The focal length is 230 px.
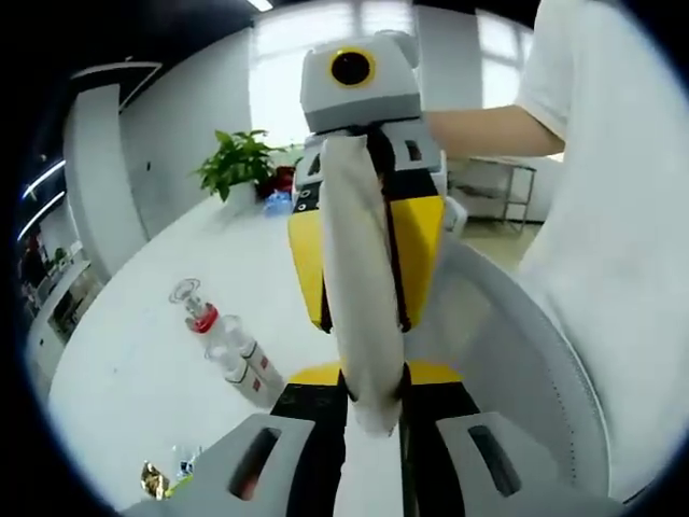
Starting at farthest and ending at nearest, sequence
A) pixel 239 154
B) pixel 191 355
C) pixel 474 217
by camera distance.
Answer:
pixel 474 217 > pixel 239 154 > pixel 191 355

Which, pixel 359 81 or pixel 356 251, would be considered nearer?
pixel 356 251

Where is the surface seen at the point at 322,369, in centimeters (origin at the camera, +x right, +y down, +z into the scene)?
(-2.0, 4.7, 9.4)

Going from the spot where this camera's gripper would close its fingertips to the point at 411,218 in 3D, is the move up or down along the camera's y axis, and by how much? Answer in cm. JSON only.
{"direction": "up", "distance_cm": 7.1}

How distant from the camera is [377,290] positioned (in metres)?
0.076

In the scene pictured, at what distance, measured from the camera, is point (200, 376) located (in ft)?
0.855

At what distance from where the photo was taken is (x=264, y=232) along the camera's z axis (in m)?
0.672

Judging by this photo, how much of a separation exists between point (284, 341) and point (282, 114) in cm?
226.8

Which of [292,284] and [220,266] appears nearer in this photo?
[292,284]

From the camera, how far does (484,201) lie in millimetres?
2257

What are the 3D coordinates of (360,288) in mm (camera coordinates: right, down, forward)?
(-2, 7, 74)

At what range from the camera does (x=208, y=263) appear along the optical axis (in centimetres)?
54.1

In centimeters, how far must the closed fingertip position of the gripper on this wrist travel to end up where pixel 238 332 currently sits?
15.9

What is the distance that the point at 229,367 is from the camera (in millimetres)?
181

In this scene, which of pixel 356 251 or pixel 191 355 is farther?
pixel 191 355

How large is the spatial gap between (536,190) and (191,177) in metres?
4.097

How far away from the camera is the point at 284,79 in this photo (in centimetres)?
155.6

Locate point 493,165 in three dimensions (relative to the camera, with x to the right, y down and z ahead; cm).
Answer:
(131.8, -104.9, 195.4)

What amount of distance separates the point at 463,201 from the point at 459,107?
103.5 cm

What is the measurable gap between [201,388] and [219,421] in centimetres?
7.0

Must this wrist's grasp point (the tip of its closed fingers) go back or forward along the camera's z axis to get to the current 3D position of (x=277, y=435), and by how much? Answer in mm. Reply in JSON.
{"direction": "back", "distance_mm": 74}

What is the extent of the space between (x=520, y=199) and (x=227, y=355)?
8.958 feet

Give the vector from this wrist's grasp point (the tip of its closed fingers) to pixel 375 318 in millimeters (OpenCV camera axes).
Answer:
(5, -32, -46)

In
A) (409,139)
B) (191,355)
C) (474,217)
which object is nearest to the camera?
(409,139)

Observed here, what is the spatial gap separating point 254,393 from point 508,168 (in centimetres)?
266.1

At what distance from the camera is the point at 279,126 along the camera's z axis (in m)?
1.838

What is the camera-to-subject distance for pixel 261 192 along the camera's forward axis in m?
0.948
